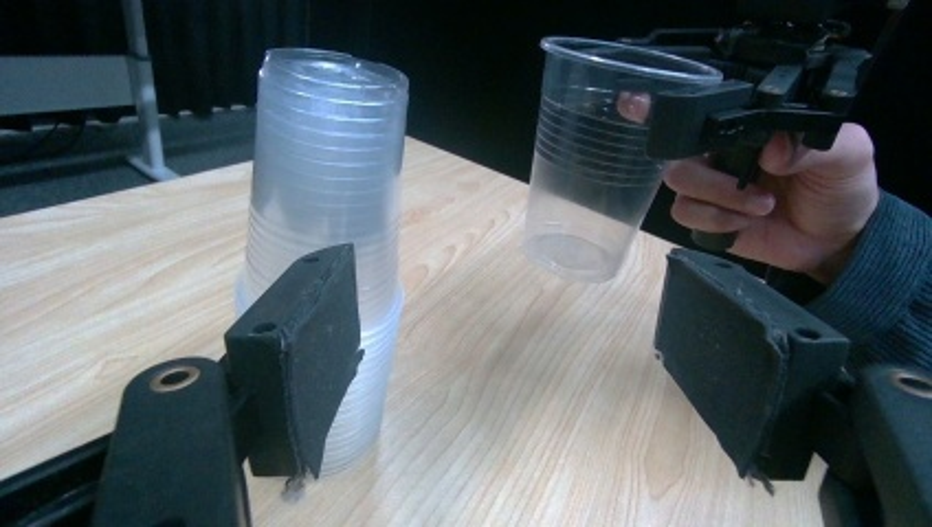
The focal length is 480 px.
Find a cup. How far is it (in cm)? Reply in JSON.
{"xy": [594, 170], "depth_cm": 19.5}
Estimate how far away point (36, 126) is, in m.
1.60
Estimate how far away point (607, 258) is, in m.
0.22
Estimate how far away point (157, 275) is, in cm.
32.9
